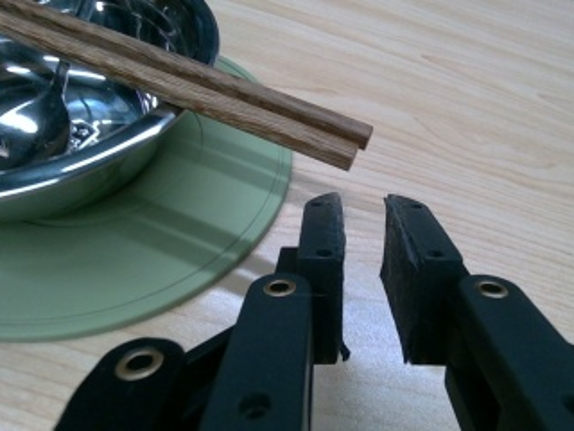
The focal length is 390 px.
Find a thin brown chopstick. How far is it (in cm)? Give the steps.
Location: (307, 128)
Endpoints: (152, 91), (167, 53)
Apparent size = √((167 - 152)² + (91 - 53)²) = 41 px
Actual size ≈ 1.2 cm
Depth = focal length · actual size / apparent size = 390 · 1.2 / 41 = 11.4 cm
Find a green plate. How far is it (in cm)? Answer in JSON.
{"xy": [61, 277], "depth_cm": 12.6}
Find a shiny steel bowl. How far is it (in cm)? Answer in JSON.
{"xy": [119, 115], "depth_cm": 16.0}
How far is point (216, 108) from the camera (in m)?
0.113
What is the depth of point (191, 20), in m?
0.142
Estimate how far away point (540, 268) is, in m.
0.163
